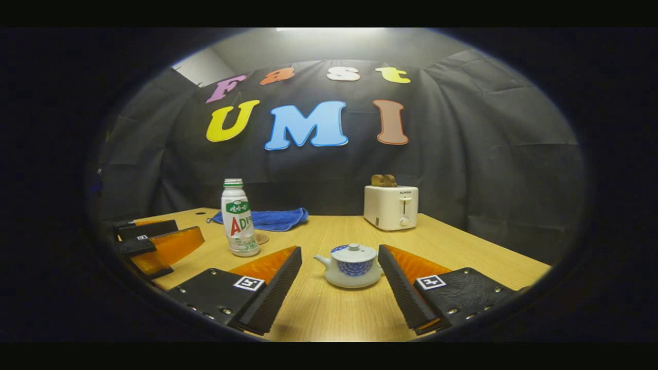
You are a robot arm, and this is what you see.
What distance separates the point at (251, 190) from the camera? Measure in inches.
It's roughly 24.5in from the lens.
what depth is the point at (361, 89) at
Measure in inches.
Depth: 19.7in.
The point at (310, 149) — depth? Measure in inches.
22.2in.
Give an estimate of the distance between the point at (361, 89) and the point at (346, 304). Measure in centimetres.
78.2cm or so.
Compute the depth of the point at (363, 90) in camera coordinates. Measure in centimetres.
Estimated at 50.0cm.
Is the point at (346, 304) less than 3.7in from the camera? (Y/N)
N
